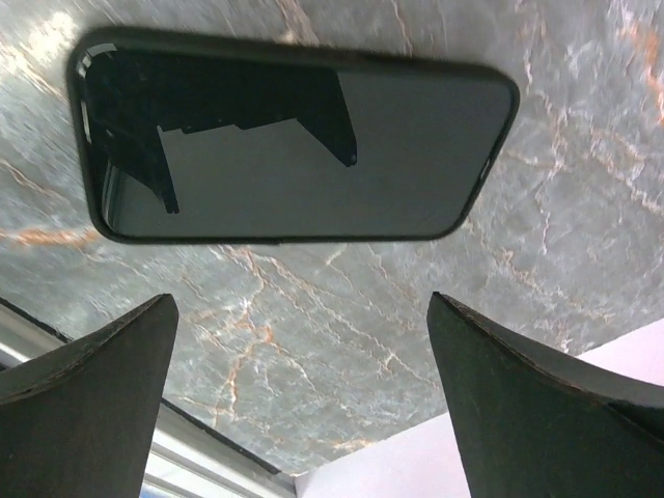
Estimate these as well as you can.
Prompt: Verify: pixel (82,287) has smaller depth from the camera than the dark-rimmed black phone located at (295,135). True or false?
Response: false

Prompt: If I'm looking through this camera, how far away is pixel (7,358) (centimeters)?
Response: about 19.2 centimeters

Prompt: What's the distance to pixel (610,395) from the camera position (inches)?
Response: about 2.7 inches

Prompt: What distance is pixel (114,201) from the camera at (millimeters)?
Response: about 150 millimeters

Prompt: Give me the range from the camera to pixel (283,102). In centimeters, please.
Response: about 14.5 centimeters

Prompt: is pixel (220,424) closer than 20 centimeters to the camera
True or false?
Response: false

